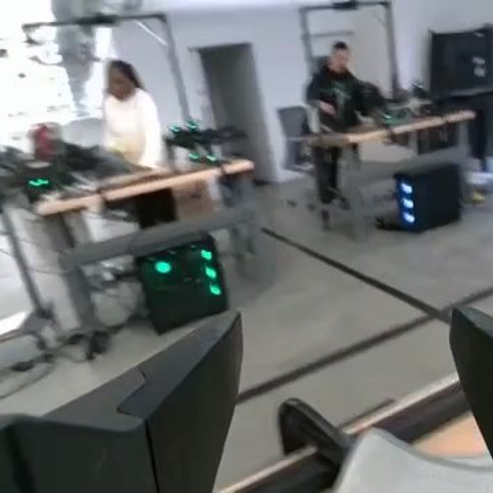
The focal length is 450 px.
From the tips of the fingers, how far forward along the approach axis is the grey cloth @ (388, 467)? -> about 12.6 cm
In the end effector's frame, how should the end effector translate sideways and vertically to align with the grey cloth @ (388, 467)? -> right: 4.5 cm, down: 17.6 cm
